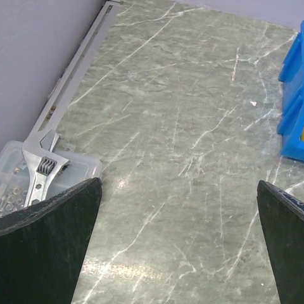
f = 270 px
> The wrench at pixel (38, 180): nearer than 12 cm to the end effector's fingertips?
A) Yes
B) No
B
